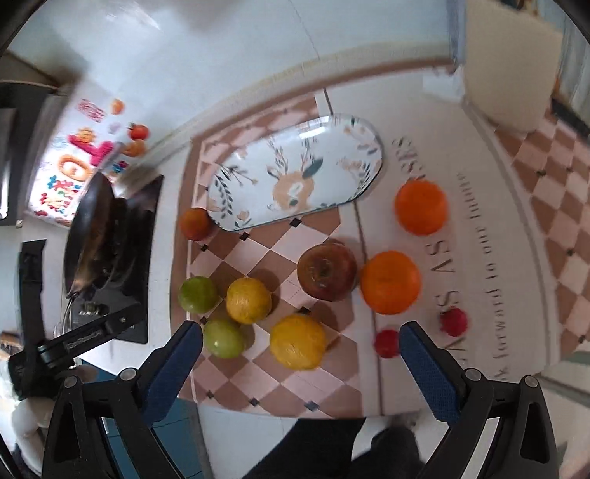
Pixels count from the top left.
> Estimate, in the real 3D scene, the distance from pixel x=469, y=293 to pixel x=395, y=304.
9.6 cm.
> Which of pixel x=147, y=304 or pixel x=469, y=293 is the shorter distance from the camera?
Pixel x=469, y=293.
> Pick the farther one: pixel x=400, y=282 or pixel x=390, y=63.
Pixel x=390, y=63.
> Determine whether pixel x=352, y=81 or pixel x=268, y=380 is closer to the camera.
Pixel x=268, y=380.
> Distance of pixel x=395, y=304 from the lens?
20.0 cm.
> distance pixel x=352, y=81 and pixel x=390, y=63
9.9 cm.
